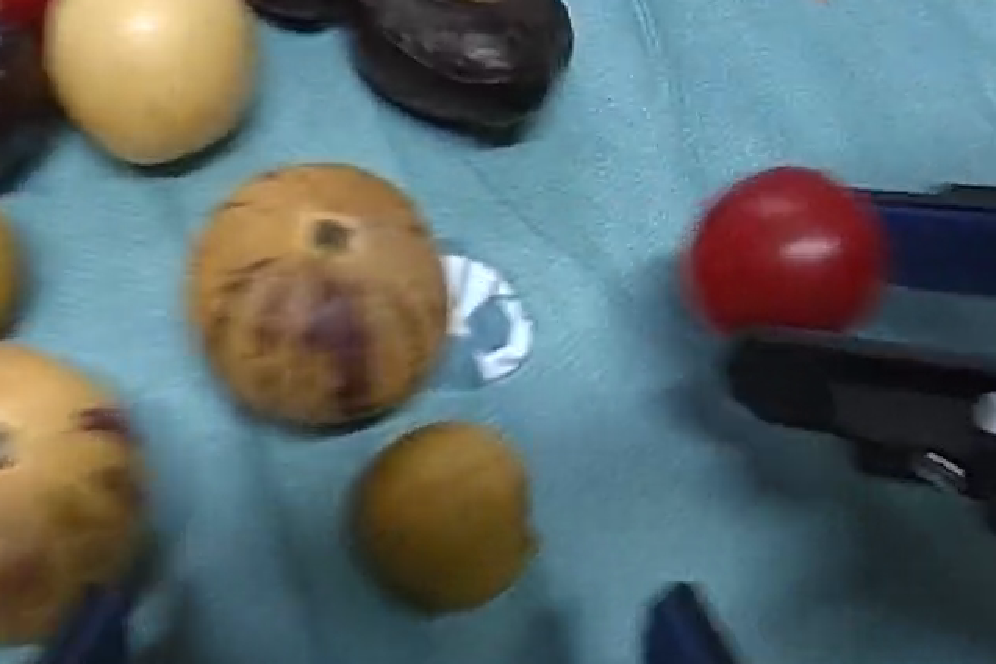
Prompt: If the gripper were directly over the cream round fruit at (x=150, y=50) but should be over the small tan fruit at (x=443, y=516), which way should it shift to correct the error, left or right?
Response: Right.

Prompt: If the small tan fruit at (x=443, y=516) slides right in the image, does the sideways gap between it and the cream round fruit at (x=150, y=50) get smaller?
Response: No.

